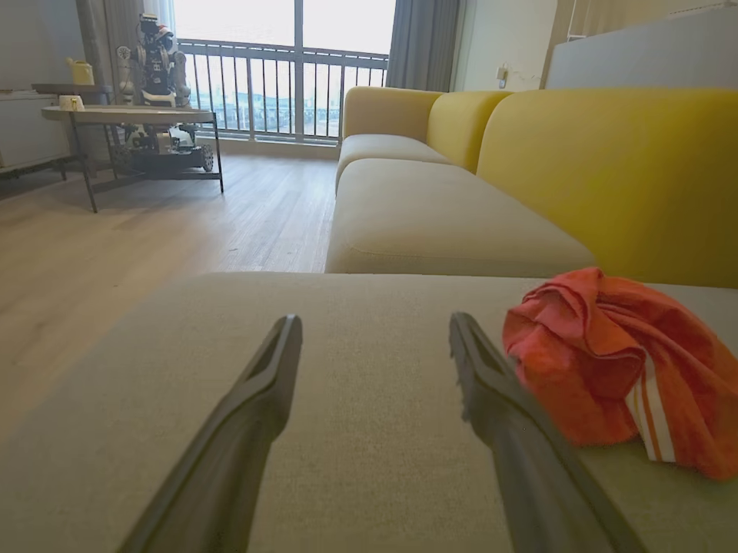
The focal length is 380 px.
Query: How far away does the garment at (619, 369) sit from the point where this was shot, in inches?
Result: About 10.3 in
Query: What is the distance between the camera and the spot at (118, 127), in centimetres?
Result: About 243.0 cm
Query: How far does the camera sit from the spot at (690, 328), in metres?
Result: About 0.268 m
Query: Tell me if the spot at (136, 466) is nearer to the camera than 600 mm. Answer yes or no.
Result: Yes
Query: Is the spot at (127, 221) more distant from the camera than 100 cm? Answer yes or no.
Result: Yes
